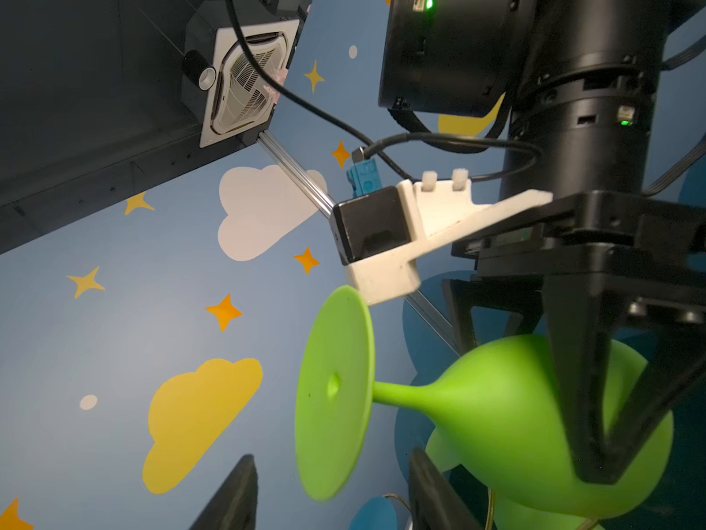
**I'm checking: point [456, 222] further than 58 mm from the camera?**
Yes.

**Looking at this photo, what's the depth of point [620, 229]?**
Around 103 mm.

**Please compute the straight-line distance between point [680, 233] and point [610, 248].**
Around 15 mm.

